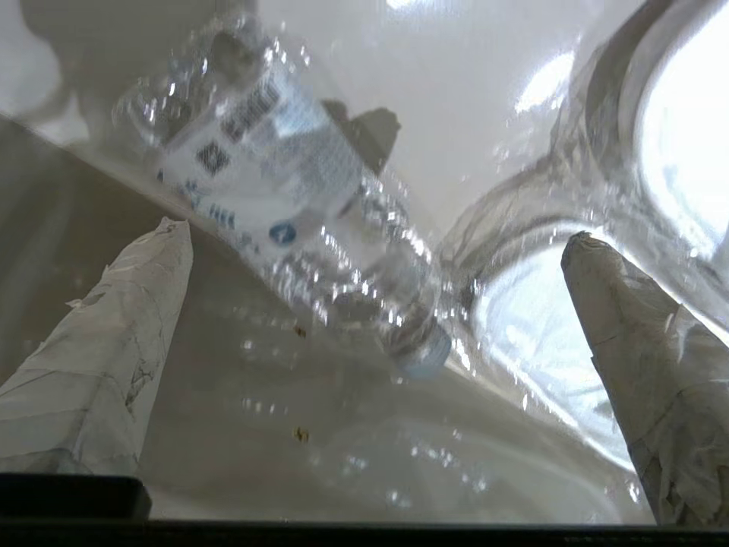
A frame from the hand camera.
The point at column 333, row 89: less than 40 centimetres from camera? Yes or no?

yes

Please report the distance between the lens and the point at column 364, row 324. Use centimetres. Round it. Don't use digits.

twenty-three centimetres

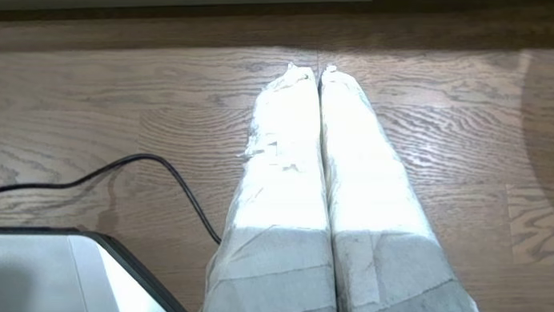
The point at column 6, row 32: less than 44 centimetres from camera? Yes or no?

no

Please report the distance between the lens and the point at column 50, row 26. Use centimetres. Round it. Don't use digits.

ninety centimetres

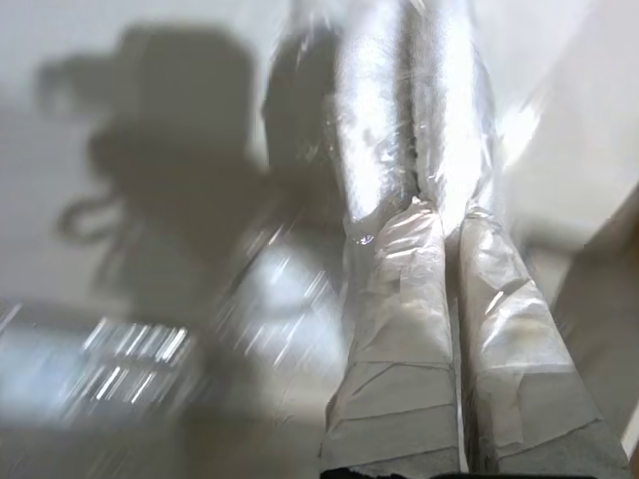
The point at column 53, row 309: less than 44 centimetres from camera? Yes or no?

yes

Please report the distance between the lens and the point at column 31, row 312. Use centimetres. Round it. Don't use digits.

twenty-six centimetres

